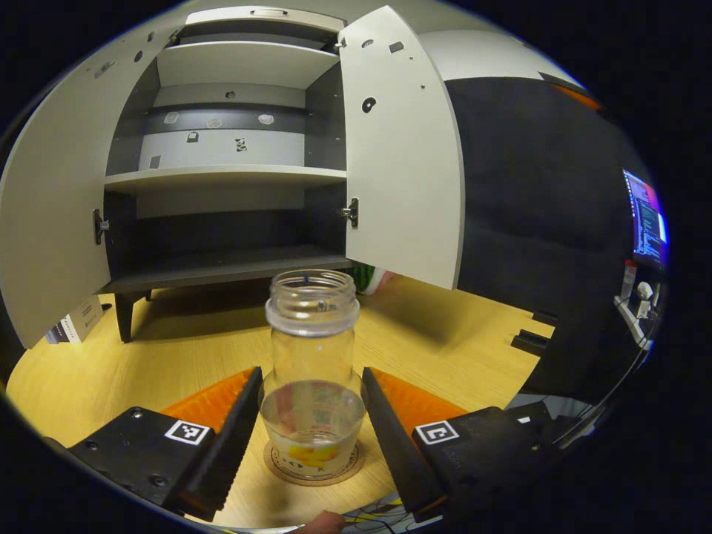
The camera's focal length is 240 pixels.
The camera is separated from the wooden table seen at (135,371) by 19.7 cm.
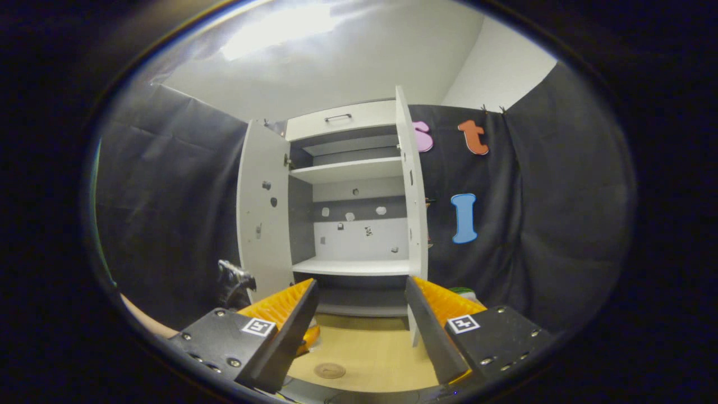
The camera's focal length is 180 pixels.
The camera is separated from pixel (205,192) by 69.3 cm.
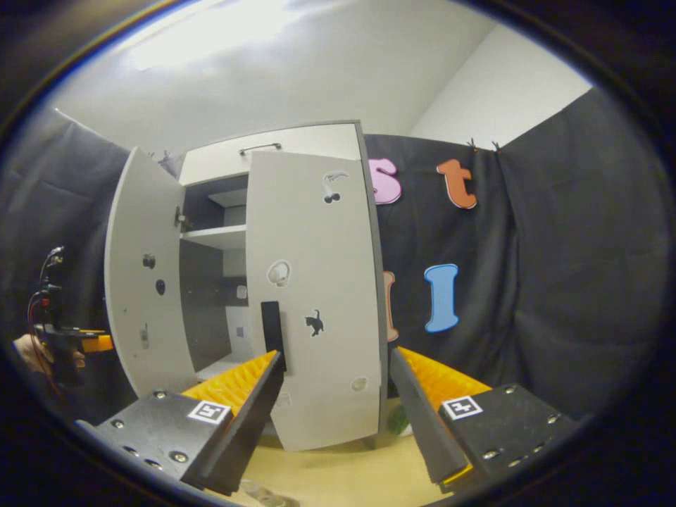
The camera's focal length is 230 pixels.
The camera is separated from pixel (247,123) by 193.1 cm.
